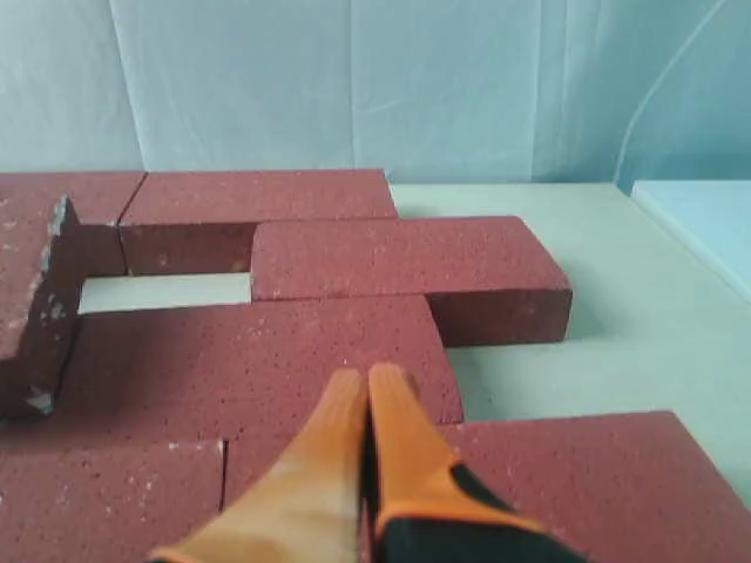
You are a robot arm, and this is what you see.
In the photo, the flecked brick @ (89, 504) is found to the left of the gripper.
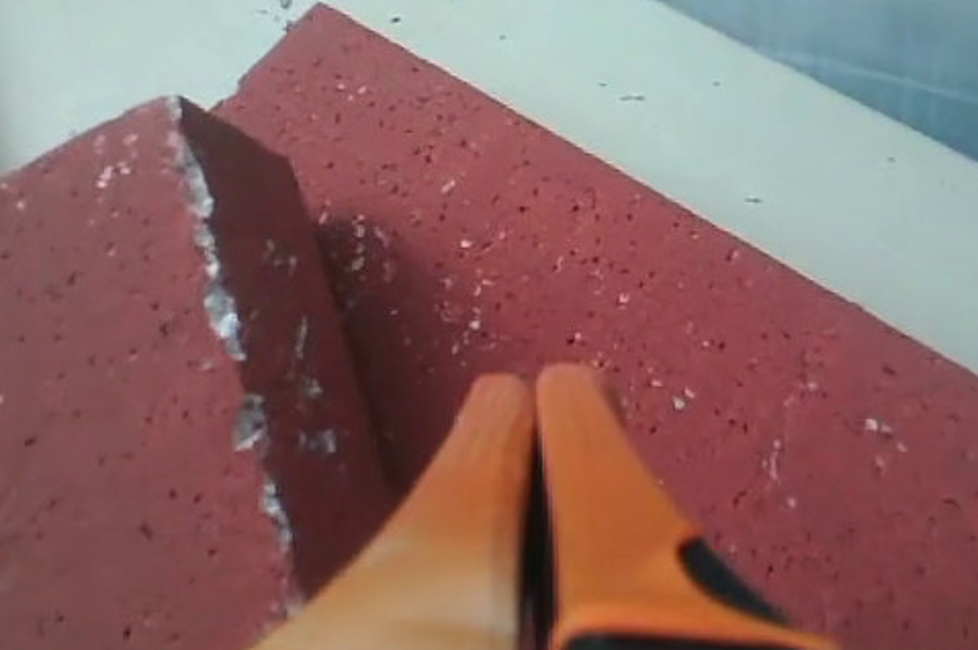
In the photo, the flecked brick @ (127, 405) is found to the left of the gripper.
